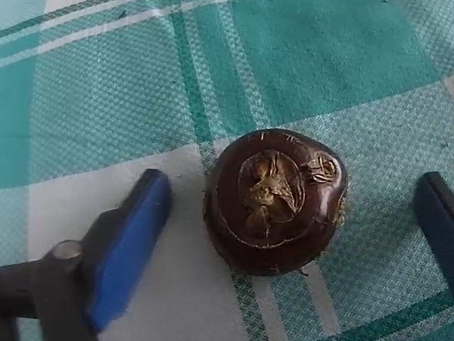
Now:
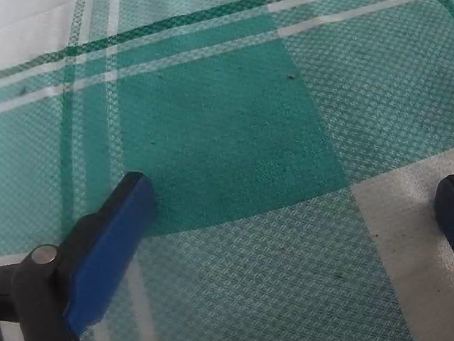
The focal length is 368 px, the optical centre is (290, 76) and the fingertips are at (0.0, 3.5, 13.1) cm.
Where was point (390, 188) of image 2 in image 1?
out of view
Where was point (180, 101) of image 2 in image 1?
[293, 17]
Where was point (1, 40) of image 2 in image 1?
out of view
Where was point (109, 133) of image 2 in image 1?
[229, 42]
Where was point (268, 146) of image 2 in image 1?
[379, 48]
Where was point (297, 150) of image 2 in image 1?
[400, 52]
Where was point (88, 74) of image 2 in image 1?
out of view
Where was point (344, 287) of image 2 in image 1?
[451, 154]
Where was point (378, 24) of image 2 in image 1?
out of view
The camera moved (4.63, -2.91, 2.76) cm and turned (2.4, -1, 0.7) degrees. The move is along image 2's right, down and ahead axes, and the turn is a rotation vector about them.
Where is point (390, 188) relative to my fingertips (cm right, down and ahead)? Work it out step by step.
In image 1: out of view, so can't triangulate
Estimated depth: about 11.2 cm
Right of the camera: about 3.2 cm
Down from the camera: about 3.6 cm
Offset = (right, down, depth) - fingertips = (3.2, 3.6, 11.2) - (0.0, 3.5, 13.1) = (3.2, 0.1, -1.9) cm
Is that point where the fingertips would close? maybe
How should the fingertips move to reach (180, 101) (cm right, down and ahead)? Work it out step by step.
In image 1: (293, 17)
Lens distortion: small
Without the rotation = (293, 17) rotated by (-2.4, 1, -0.7) degrees = (299, 33)
Disparity in x = 299 - 180 = 119 px
Pixels from centre = 299 - 290 = 9 px
Depth = (focal length * move right - pixels from centre * move ahead) / disparity = (368 * 4.63 - 9 * 2.76) / 119 = (1703.84 - 24.84) / 119 = 1679 / 119 = 14.1 cm
Right of the camera: about -4.4 cm
Down from the camera: about 1.0 cm
Offset = (right, down, depth) - fingertips = (-4.4, 1.0, 14.1) - (0.0, 3.5, 13.1) = (-4.4, -2.5, 1.0) cm
Is that point where the fingertips would close? no
